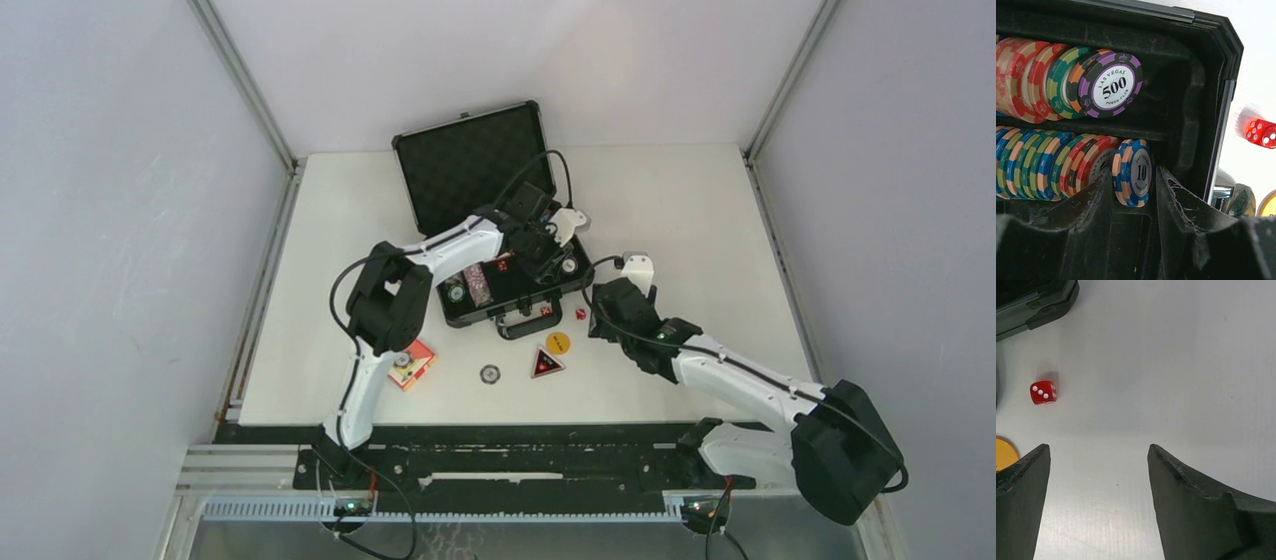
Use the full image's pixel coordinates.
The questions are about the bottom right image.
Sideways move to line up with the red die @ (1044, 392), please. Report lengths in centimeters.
left by 4.5cm
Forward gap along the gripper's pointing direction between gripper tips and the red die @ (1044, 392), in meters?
approximately 0.063m
